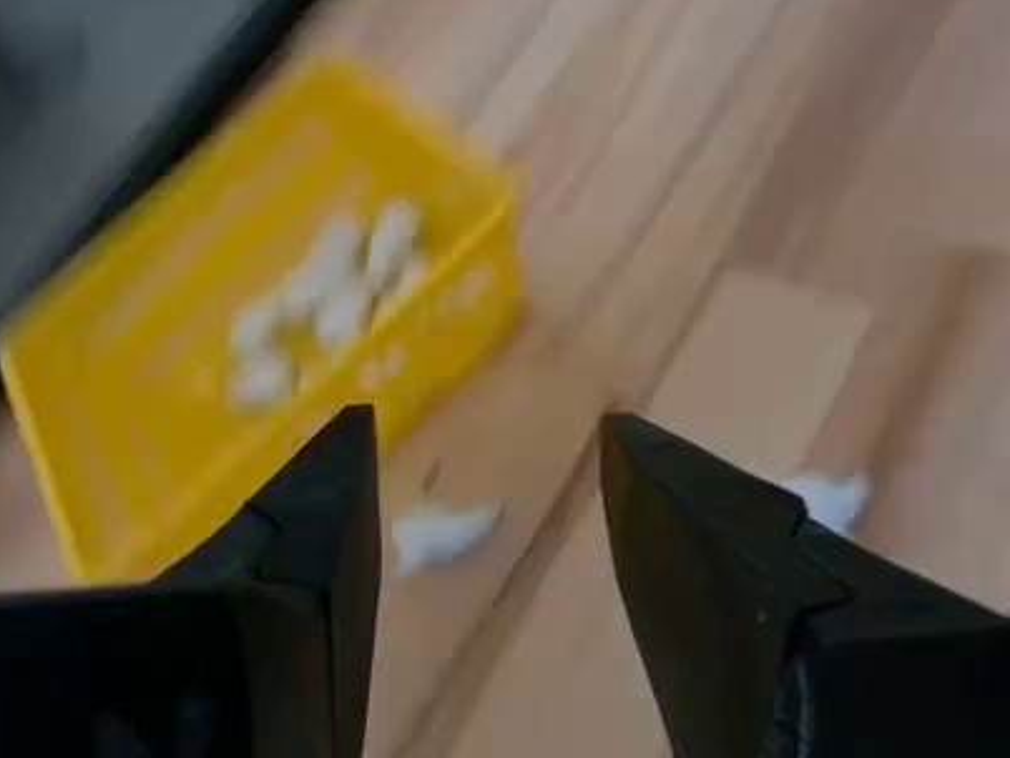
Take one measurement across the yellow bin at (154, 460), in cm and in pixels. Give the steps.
Real size ~ 14.7 cm
Edge pixels: (50, 505), (466, 150)
Apparent size = sqrt((466 - 50)**2 + (505 - 150)**2) = 547 px
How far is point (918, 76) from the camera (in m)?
0.244
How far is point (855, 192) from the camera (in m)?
0.233
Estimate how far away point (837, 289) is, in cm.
22.1
